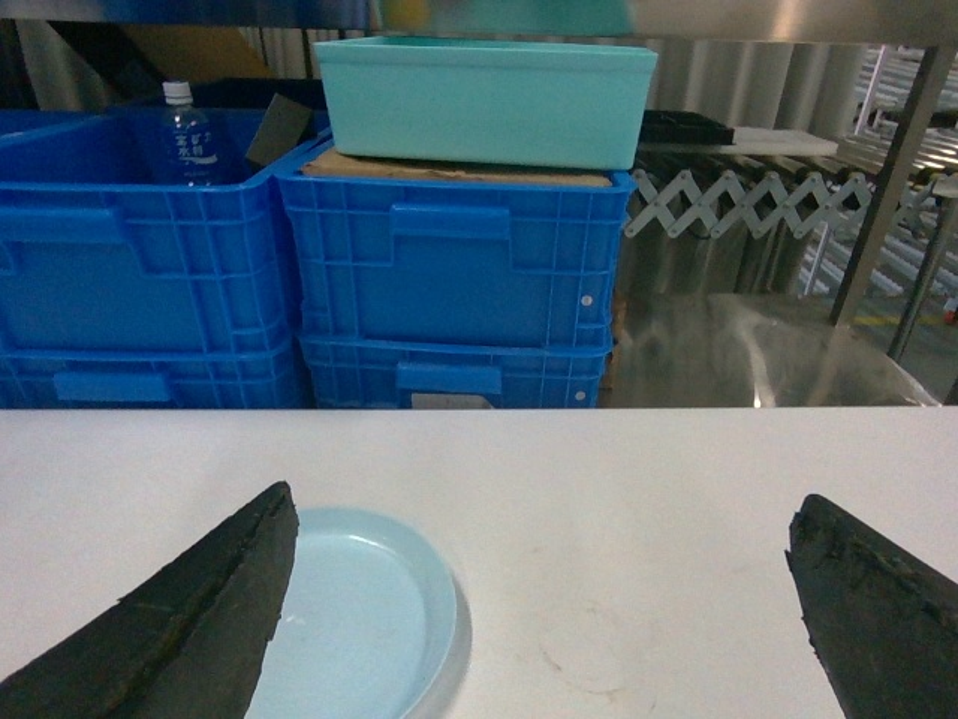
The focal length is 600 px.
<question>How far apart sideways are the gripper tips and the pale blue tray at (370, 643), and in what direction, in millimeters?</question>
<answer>It comes to 79 mm left.</answer>
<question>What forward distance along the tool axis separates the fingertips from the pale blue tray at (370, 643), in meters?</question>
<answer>0.149 m in the pointing direction.</answer>
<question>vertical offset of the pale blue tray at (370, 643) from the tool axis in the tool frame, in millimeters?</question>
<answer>Move the gripper 245 mm down.</answer>
